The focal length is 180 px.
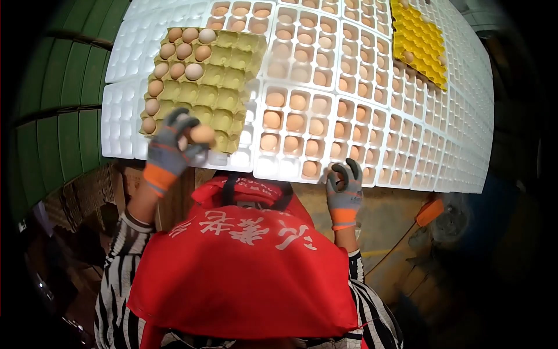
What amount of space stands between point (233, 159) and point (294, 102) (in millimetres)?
222

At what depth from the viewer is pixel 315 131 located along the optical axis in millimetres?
456

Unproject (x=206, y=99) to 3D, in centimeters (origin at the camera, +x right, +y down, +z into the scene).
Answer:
(-17.4, -16.3, 37.3)

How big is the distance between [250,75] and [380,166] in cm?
44.4

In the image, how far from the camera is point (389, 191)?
1630 millimetres

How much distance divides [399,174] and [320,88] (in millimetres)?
403

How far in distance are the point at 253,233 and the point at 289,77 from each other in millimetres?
364

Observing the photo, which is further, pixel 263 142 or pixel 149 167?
pixel 263 142

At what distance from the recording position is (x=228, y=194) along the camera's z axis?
14.59 inches

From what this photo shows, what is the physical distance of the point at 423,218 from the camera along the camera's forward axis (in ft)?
5.68

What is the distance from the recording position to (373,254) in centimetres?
181.4

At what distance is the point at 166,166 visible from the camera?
251 mm

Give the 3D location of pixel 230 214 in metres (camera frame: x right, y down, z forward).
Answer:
(-0.079, 0.072, 0.269)

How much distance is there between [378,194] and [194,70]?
1788 millimetres

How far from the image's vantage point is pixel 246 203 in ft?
1.16

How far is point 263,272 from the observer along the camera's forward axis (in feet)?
0.57

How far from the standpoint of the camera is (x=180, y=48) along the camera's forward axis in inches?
11.96

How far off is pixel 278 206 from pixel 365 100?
358 mm

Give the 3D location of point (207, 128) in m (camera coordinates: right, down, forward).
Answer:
(-0.139, -0.078, 0.315)
